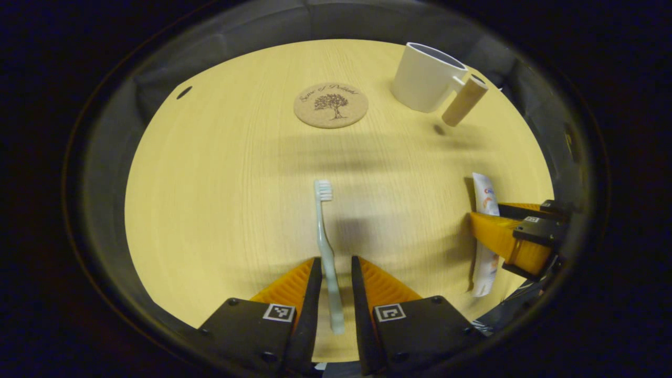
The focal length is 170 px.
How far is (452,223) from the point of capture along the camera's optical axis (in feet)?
0.55

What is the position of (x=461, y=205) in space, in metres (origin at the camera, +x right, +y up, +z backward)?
(0.165, -0.019, -0.171)

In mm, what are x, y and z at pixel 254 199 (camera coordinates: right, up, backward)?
(-90, -9, -174)

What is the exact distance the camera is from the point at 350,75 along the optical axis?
0.733 ft

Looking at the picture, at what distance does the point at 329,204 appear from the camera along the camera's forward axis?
17.3 centimetres

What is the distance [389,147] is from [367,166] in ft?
0.14

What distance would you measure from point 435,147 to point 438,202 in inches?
3.32

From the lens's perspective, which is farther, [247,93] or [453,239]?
[247,93]

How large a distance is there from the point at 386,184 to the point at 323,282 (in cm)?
13.7

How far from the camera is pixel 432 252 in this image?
0.16 m

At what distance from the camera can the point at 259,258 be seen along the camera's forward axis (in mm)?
159

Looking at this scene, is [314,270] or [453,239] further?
[453,239]

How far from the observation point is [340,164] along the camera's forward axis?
0.18 metres

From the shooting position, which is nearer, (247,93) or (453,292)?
(453,292)

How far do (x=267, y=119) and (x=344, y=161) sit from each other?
0.428 ft

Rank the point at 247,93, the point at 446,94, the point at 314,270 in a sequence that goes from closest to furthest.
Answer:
1. the point at 314,270
2. the point at 446,94
3. the point at 247,93

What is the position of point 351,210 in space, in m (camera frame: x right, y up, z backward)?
(0.018, -0.022, -0.172)

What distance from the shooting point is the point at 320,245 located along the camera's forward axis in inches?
6.31

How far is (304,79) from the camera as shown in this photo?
8.74 inches

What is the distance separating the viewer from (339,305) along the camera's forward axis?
138 millimetres

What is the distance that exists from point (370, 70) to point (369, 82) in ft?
0.18

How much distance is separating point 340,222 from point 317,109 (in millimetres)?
165

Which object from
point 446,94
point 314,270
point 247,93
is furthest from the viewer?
point 247,93
